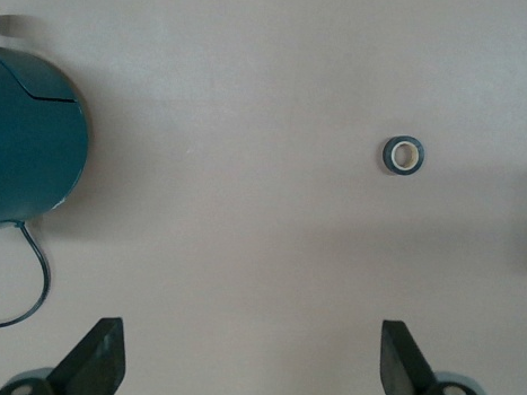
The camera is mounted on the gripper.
Question: lateral offset of the teal container at x=1, y=135 from the gripper fingers?
a: 25.4 cm right
b: 25.4 cm left
Answer: b

Question: Compute the distance along the gripper's forward axis from the finger tips to the teal container at x=1, y=135.
a: 83.7 cm
b: 37.8 cm
c: 25.4 cm
d: 56.3 cm
Answer: c

